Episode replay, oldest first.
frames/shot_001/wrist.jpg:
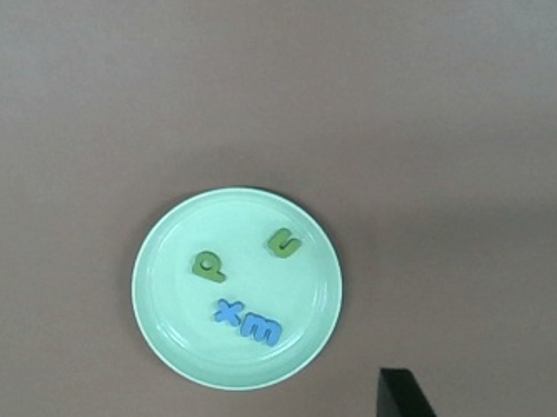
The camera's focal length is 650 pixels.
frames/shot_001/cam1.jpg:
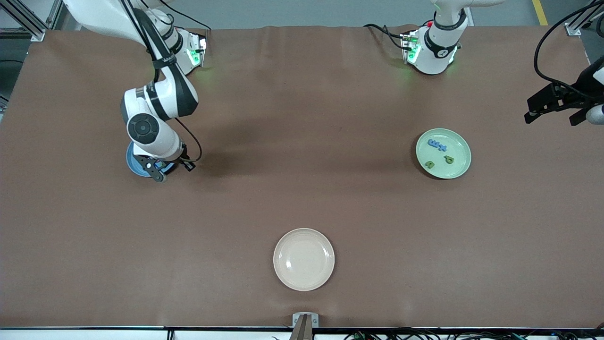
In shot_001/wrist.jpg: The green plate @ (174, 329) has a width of 0.20 m.
